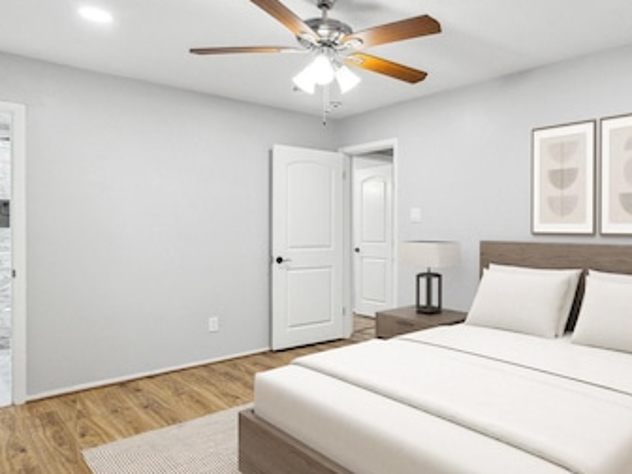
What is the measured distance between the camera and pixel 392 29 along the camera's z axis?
87.1 inches

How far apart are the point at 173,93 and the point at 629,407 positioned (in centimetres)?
418

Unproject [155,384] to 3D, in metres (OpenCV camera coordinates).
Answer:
(-1.20, 1.18, 4.27)

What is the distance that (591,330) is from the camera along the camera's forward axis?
99.0 inches

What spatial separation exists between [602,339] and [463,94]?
2415 millimetres

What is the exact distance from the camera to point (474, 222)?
12.9ft

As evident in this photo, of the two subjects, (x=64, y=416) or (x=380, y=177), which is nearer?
(x=64, y=416)

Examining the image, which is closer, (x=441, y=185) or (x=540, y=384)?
(x=540, y=384)

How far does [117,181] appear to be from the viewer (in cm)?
434

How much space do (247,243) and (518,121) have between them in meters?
2.76

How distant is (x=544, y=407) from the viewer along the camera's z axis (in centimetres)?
170

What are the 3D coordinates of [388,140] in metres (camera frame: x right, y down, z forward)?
(0.76, -0.96, 4.81)

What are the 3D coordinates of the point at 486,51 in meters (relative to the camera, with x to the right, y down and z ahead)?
(1.19, -1.28, 3.19)

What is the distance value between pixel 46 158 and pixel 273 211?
5.95 feet

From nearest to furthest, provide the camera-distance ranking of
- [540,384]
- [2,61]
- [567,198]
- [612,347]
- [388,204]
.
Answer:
[540,384], [612,347], [567,198], [2,61], [388,204]

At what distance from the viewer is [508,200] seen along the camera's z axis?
11.9 feet

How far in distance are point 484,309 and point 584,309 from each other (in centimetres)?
70

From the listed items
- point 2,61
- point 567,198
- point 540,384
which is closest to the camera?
point 540,384

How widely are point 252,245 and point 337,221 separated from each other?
949 mm

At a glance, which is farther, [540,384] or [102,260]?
[102,260]

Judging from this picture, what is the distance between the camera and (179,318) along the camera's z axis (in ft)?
15.2

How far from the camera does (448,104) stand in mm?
4156

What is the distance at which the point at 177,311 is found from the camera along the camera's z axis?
462 centimetres
